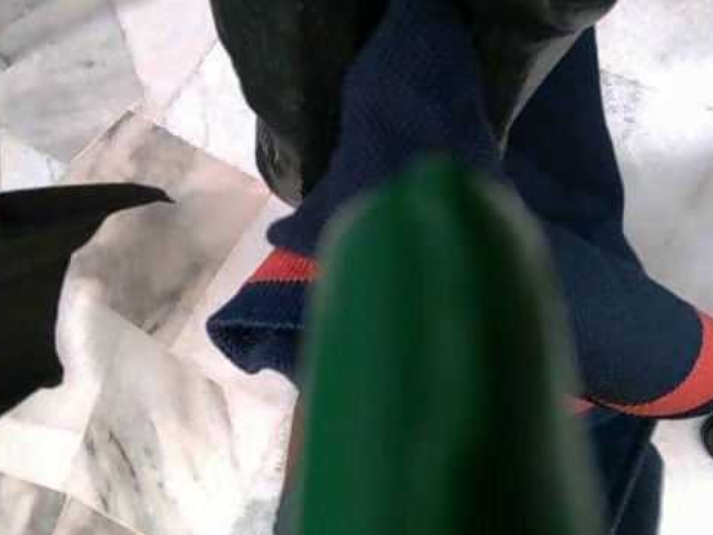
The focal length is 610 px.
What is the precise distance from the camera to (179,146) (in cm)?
92.0

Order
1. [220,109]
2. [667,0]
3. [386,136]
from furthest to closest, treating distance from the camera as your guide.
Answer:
[220,109] → [667,0] → [386,136]

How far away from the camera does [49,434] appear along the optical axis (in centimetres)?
103.0

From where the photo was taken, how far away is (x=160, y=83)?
926 mm

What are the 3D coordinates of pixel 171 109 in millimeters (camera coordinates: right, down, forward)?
(-284, -241, 922)

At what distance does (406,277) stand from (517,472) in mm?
26

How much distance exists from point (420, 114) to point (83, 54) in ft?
3.483

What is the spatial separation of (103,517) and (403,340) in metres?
1.094

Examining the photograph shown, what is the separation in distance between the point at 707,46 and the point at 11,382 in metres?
0.945

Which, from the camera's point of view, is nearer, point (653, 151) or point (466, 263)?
point (466, 263)

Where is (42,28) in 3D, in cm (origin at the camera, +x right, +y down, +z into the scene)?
(-52.8, -40.2, 99.4)

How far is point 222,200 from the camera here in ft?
2.956

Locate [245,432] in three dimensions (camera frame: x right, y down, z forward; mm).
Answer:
(-165, 244, 903)

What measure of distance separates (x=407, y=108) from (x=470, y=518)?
4.3cm

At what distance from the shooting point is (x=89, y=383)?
3.266 ft

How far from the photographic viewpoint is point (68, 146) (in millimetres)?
990

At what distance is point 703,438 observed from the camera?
0.687 meters

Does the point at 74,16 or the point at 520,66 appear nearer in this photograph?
the point at 520,66

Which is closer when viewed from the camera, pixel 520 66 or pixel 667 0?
pixel 520 66

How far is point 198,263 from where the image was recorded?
91.6 centimetres

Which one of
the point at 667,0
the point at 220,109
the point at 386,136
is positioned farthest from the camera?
the point at 220,109

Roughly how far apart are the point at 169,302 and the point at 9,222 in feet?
1.306

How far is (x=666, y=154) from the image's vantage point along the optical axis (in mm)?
699
